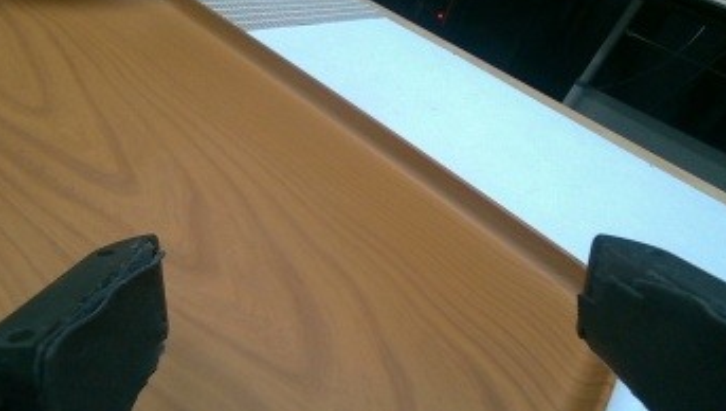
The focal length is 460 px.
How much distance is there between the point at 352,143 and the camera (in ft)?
0.852

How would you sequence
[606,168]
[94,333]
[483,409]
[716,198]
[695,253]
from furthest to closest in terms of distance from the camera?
1. [716,198]
2. [606,168]
3. [695,253]
4. [483,409]
5. [94,333]

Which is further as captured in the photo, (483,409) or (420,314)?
(420,314)

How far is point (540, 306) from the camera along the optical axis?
0.673ft

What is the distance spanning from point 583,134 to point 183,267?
36.0 centimetres

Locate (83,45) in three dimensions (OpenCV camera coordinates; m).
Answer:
(-0.157, -0.090, 0.250)

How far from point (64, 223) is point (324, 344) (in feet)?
0.331

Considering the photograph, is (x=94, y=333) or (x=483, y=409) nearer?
(x=94, y=333)

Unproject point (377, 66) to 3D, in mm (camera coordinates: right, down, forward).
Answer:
(11, -112, 377)

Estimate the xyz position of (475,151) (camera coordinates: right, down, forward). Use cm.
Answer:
(7.4, -3.6, 31.3)

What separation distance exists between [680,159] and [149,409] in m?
1.903

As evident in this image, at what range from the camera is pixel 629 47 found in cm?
161.5

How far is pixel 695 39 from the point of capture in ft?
5.118

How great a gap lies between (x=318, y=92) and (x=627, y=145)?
0.308 meters

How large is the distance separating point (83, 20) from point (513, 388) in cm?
30.6

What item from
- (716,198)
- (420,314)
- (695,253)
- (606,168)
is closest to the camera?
(420,314)

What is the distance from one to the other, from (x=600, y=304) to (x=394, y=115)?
246 mm

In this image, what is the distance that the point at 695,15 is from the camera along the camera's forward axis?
1142 millimetres

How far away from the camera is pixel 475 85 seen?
41.4 centimetres

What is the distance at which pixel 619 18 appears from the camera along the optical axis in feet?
4.967

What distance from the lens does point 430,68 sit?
414 millimetres

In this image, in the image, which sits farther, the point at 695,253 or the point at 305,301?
the point at 695,253

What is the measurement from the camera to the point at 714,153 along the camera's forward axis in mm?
1605
